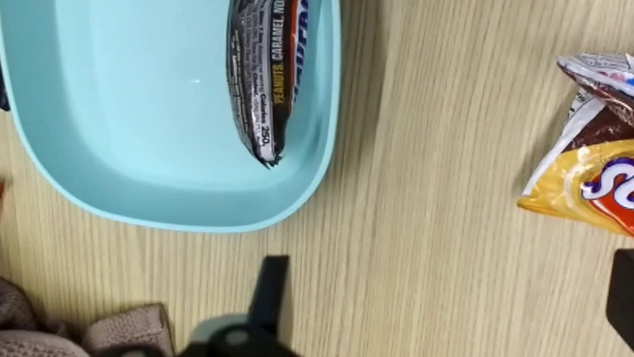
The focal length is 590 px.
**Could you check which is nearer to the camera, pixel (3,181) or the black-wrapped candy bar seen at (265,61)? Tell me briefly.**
the black-wrapped candy bar seen at (265,61)

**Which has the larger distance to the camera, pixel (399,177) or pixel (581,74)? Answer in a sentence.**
Pixel (399,177) is more distant.

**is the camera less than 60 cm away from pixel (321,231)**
Yep.

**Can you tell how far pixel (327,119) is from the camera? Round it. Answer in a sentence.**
The camera is 32 cm from pixel (327,119).

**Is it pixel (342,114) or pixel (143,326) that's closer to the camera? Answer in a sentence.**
It looks like pixel (342,114) is nearer.

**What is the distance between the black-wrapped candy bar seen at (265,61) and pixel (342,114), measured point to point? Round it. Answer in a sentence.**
That's roughly 6 cm.

